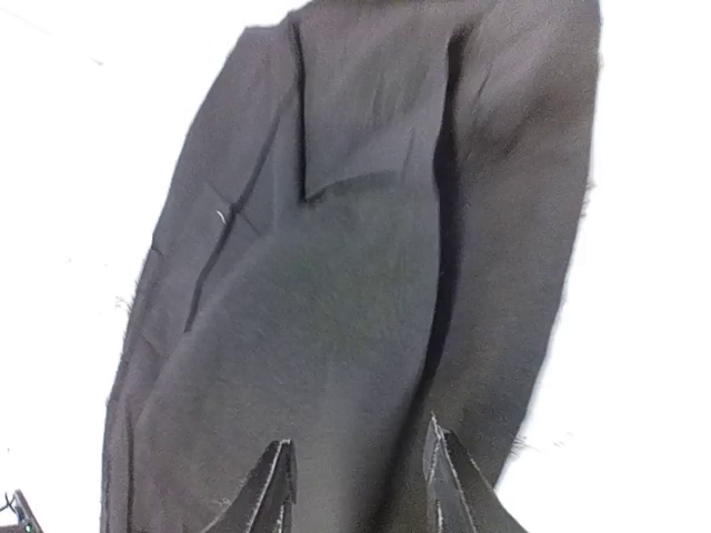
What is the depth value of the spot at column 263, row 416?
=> Close to 0.186 m.
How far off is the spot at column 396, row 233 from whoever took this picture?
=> That's 0.179 m.
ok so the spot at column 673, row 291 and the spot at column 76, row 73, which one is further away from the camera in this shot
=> I'd go with the spot at column 76, row 73.
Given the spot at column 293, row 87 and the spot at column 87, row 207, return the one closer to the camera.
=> The spot at column 293, row 87.
